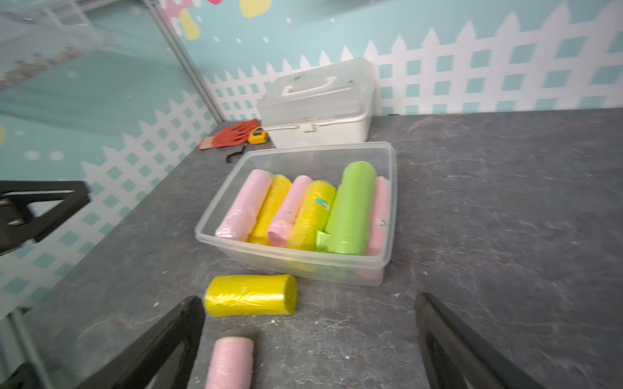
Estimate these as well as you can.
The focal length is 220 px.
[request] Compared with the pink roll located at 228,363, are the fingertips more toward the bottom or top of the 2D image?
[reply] top
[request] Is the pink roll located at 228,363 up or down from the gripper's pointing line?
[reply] down
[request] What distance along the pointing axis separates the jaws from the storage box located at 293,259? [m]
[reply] 0.145
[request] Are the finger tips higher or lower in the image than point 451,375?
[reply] higher
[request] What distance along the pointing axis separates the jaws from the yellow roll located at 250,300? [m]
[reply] 0.143
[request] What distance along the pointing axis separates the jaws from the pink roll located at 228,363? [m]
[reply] 0.084
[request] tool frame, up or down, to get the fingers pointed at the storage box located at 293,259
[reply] down
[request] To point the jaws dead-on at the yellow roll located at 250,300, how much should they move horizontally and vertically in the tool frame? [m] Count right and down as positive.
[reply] -0.079, 0.177
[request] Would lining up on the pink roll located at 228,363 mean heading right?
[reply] no
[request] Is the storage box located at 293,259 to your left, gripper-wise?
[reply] yes
